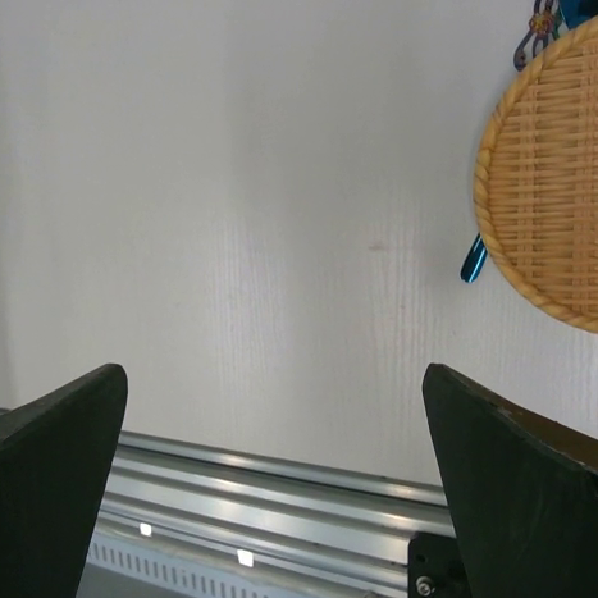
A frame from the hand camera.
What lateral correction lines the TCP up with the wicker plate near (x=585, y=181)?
17.7 centimeters right
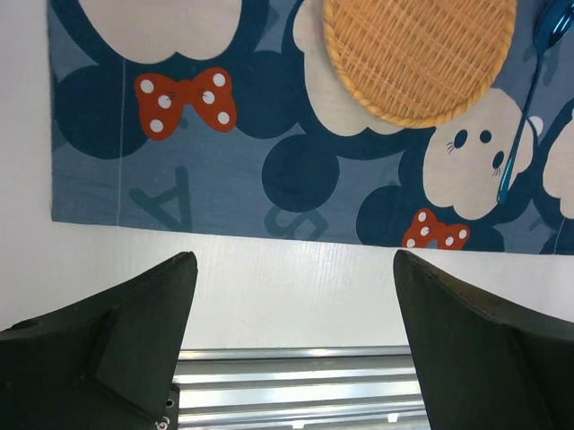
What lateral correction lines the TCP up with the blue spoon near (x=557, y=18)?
24.3 centimeters right
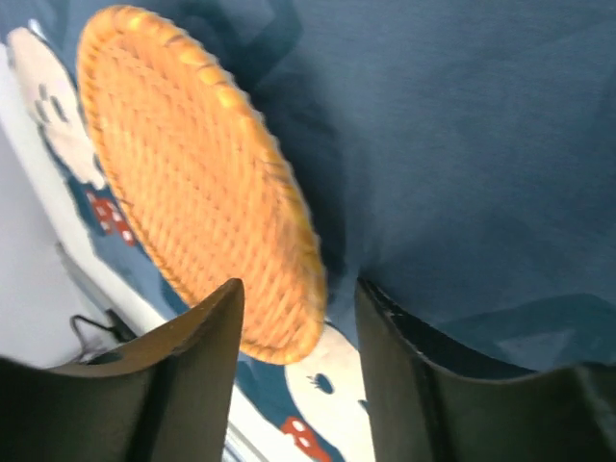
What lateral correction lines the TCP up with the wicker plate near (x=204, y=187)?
4.7 centimeters left
